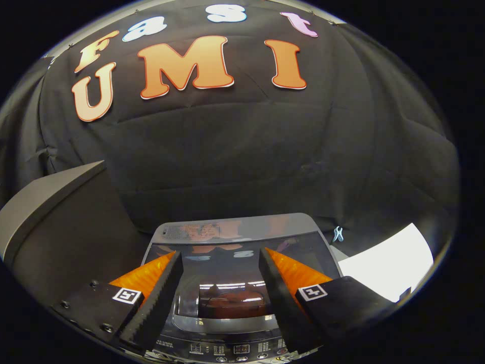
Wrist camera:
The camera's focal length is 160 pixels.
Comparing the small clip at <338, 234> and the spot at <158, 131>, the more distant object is the small clip at <338, 234>.
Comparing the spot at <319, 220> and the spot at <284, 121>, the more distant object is the spot at <319, 220>.
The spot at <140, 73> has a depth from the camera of 0.415 m.
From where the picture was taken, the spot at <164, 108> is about 0.523 m away.
